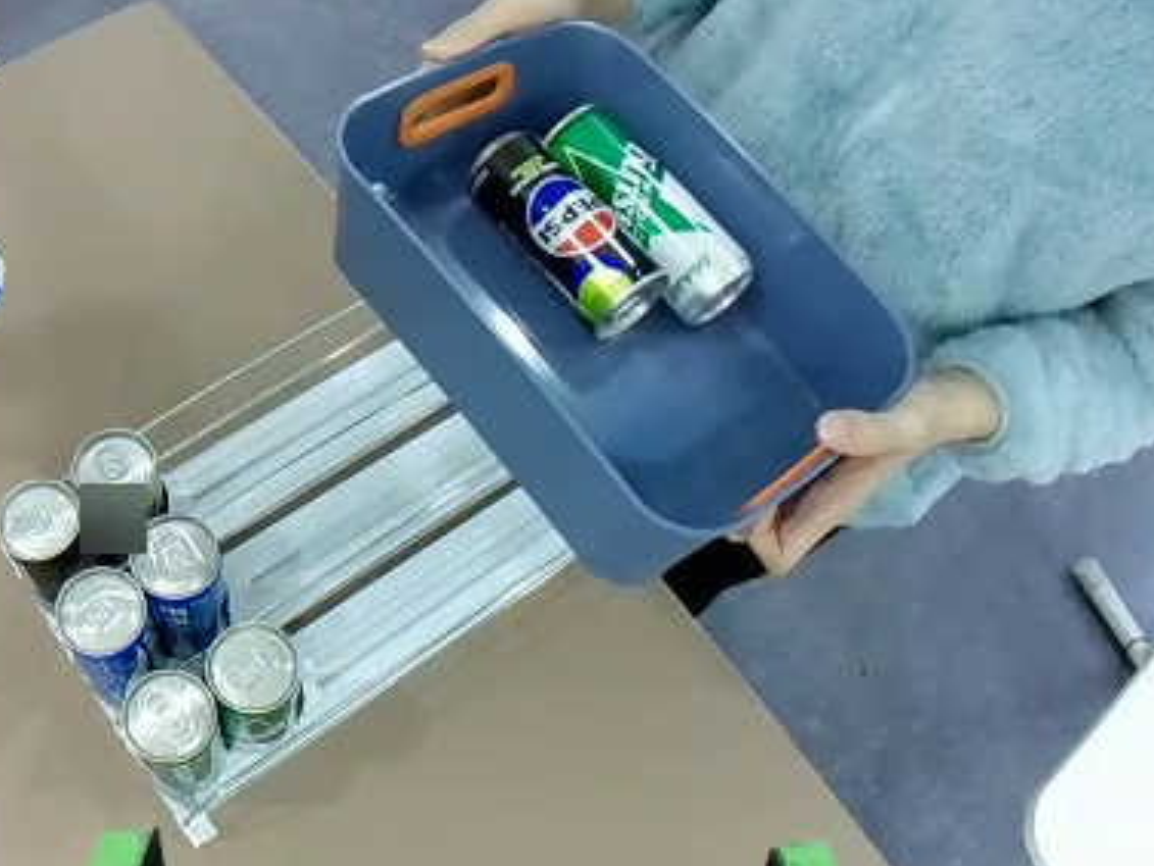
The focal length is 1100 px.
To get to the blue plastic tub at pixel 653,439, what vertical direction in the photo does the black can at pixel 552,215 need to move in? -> Down
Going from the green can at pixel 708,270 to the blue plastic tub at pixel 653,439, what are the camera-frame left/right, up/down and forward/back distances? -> 1.1 inches left, 3.5 inches down, 1.0 inches forward
